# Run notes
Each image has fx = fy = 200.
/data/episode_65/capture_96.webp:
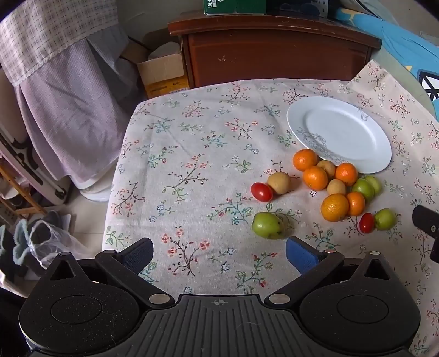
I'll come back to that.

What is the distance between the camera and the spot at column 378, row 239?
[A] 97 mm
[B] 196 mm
B
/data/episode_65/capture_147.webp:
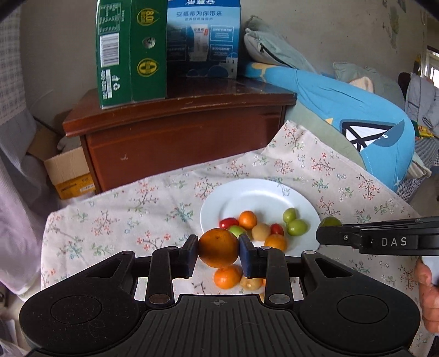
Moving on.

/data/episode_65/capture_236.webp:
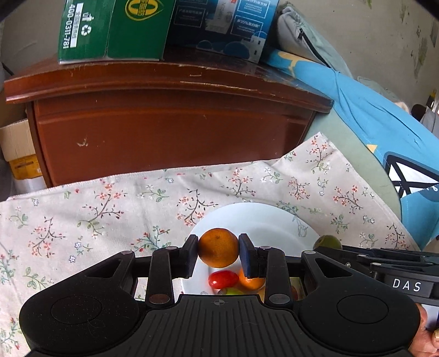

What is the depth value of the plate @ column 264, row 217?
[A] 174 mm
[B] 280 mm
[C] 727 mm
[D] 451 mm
B
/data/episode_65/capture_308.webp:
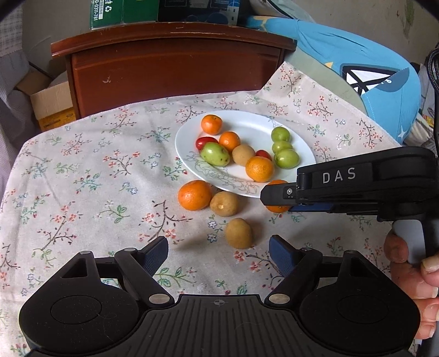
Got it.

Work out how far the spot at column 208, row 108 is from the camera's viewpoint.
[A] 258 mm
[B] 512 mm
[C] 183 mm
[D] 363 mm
D
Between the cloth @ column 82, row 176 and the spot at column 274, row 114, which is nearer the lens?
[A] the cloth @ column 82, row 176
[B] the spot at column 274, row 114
A
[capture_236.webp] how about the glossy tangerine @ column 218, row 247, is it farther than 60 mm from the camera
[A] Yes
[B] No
A
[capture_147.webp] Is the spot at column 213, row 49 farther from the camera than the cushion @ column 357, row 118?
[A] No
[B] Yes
B
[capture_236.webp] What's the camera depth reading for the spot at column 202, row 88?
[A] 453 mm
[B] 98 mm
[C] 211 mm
C
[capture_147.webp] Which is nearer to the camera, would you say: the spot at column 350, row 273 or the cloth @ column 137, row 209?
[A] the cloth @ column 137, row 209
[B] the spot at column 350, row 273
B
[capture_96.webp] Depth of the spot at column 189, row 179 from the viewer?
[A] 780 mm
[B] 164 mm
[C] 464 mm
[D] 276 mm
D
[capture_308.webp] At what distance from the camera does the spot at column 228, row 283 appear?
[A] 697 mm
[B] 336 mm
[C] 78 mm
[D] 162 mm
D
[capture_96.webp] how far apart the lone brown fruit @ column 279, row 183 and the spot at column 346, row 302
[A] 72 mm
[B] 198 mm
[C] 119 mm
B
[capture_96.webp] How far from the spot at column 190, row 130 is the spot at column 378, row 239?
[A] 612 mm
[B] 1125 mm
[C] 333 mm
C
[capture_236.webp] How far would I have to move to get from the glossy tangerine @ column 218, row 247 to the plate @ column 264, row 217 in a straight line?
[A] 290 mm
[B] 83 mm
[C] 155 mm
C
